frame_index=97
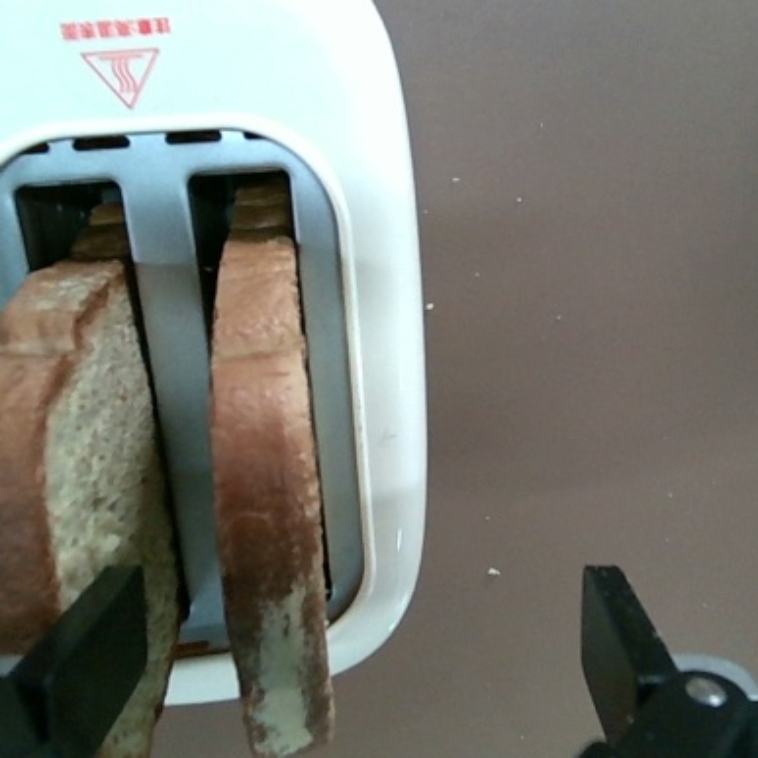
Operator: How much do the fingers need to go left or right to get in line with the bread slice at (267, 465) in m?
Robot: 0.015 m left.
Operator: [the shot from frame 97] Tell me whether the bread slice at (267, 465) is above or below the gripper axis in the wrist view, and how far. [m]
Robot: 0.036 m up.
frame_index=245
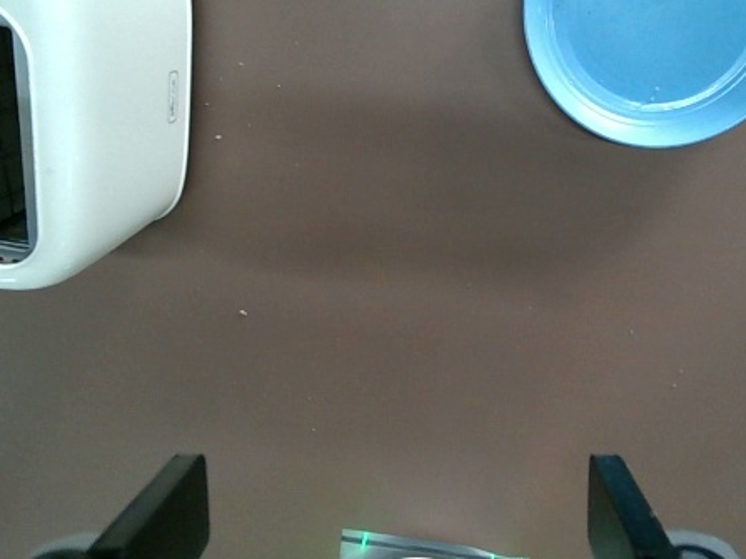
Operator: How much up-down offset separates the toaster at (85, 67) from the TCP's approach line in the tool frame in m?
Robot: 0.131 m up.
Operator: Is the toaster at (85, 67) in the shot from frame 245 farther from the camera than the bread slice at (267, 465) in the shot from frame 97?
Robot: Yes.
